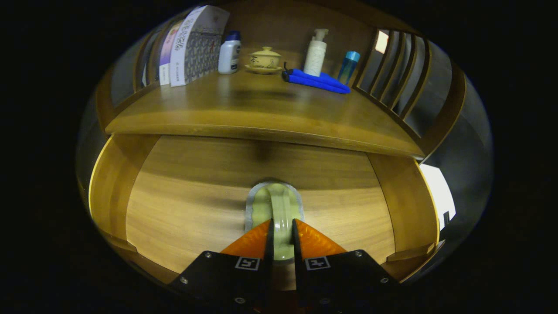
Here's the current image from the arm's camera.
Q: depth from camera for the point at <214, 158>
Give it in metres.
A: Around 0.224 metres
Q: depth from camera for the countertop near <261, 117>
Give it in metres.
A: Around 0.125 metres
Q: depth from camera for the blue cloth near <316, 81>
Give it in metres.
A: Around 0.232 metres
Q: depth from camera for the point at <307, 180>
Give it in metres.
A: Around 0.230 metres
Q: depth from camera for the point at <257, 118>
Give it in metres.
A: Around 0.124 metres
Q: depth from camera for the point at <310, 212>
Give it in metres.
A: Around 0.190 metres
